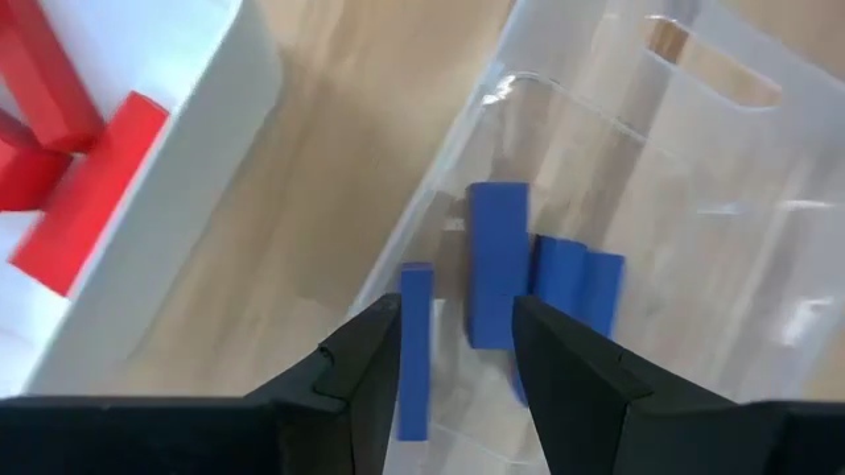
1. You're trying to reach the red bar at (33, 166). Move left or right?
Should be left.
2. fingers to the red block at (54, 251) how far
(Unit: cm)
The fingertips are 18.2cm from the red block at (54, 251).
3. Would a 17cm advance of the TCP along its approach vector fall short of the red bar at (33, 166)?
no
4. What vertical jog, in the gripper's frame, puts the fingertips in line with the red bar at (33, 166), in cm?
Around 2.5cm up, I think.
